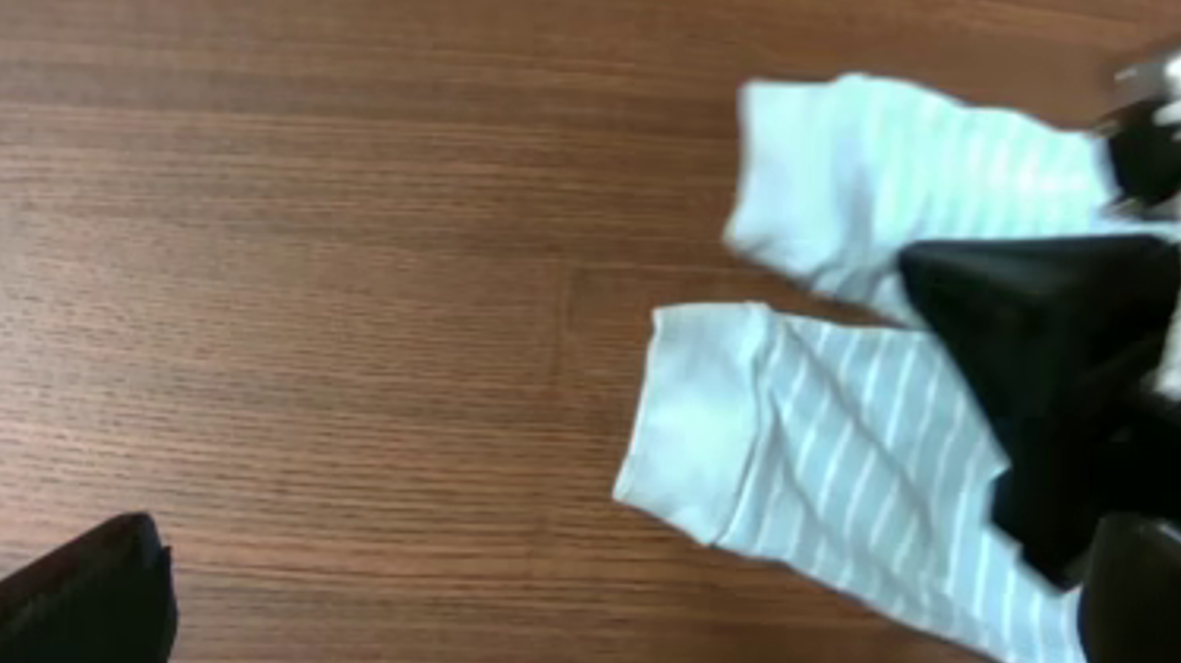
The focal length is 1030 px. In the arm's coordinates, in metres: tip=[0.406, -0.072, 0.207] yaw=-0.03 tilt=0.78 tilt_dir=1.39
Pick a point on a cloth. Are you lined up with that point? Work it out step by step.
Cloth: at (813, 453)
Spot straight below the gripper: (522, 543)
Offset right in the picture: about 0.088 m
Offset up in the picture: about 0.028 m
Picture right, in the arm's axes = (cos(yaw), sin(yaw)) = (cos(-0.03), sin(-0.03)) = (1.000, -0.030)
Picture up, in the arm's axes = (-sin(yaw), cos(yaw)) = (0.030, 1.000)
Move = offset right * picture right + offset up * picture up = 0.088 * (1.000, -0.030) + 0.028 * (0.030, 1.000) = (0.089, 0.025) m
Goal = tip + move = (0.406, -0.072) + (0.089, 0.025) = (0.495, -0.047) m
Distance to move = sqrt(0.089^2 + 0.025^2) = 0.092 m
Lined up (within 0.02 m)? 0.092 >= 0.02, so no
